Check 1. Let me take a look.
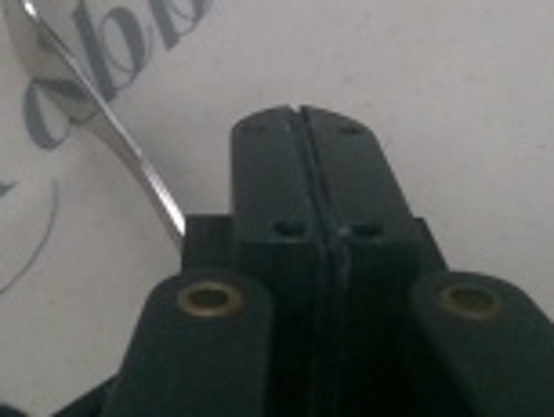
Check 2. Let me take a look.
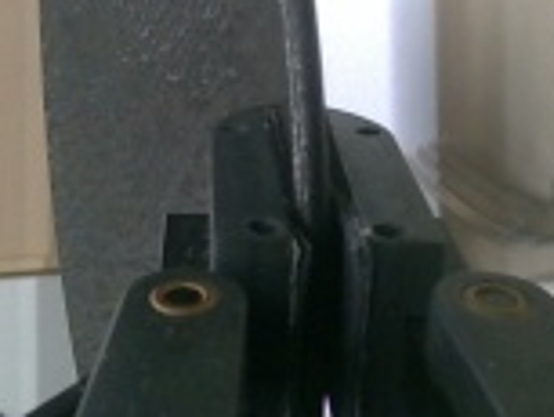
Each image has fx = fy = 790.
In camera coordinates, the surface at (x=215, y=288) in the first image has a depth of 3 inches.
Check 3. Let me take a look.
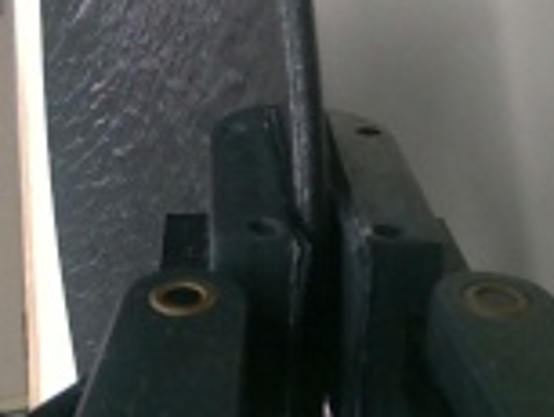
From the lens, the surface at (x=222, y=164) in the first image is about 5 inches away.
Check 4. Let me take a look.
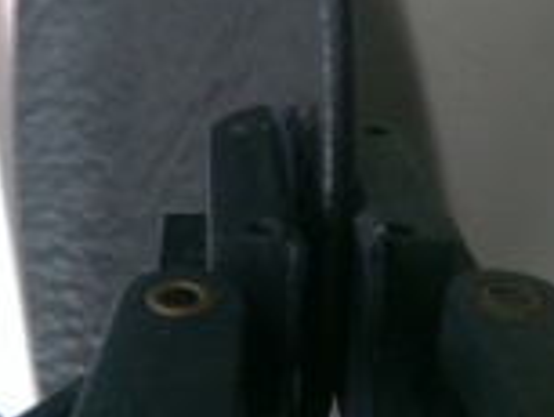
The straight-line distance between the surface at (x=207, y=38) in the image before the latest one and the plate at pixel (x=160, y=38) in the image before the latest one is 1 inch.
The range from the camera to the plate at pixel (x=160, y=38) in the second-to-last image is 7 inches.
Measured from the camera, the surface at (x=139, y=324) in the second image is 3 inches away.
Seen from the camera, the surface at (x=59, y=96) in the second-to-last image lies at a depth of 9 inches.
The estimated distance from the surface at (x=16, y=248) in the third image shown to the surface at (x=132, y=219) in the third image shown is 57 inches.
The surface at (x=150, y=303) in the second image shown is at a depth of 3 inches.
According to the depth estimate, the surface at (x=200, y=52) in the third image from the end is 6 inches from the camera.
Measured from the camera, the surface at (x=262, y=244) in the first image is 3 inches away.
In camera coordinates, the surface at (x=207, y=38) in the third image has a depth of 6 inches.
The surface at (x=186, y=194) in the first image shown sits 5 inches from the camera.
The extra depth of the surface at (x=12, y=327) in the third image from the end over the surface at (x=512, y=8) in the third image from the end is 49 inches.
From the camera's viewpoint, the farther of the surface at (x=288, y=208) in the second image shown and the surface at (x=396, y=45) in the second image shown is the surface at (x=396, y=45) in the second image shown.
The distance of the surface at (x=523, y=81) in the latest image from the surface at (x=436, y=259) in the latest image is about 3 inches.
